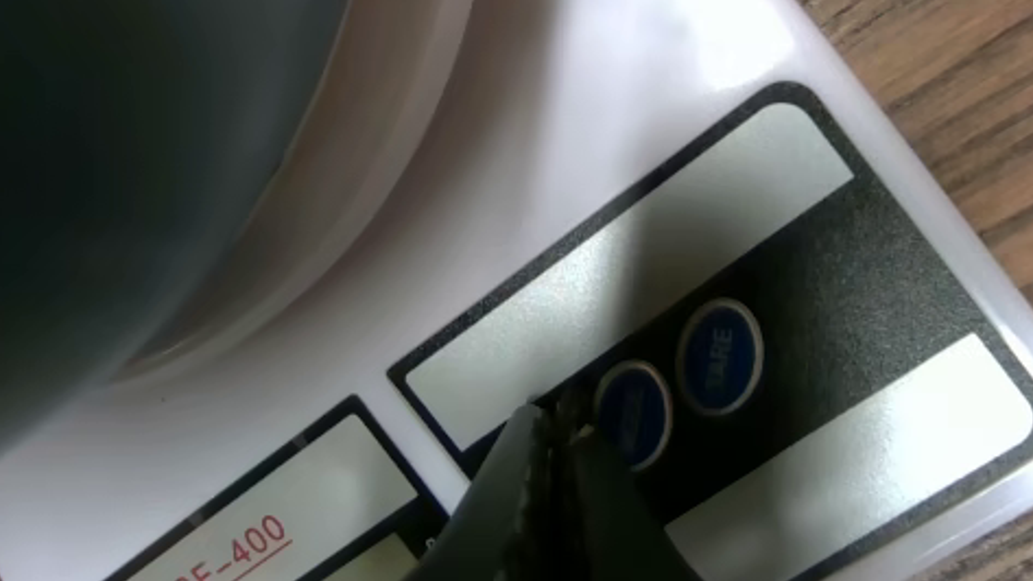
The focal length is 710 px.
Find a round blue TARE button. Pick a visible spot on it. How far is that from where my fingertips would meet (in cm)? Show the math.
Where the fingertips would meet: pixel (558, 444), depth: about 9.5 cm
Round blue TARE button: pixel (721, 337), depth: about 9.1 cm
Ahead = object depth - fingertip depth = 9.1 - 9.5 = -0.4 cm
Right of the fingertips: about 2.1 cm
Down from the fingertips: about -1.5 cm
Distance = sqrt(ahead^2 + right^2 + down^2) = sqrt((-0.4)^2 + 2.1^2 + (-1.5)^2) = 2.6 cm
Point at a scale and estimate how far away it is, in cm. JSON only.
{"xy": [662, 169], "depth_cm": 9.1}
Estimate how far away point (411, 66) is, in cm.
9.2
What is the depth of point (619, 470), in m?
0.074
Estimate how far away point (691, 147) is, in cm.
9.0
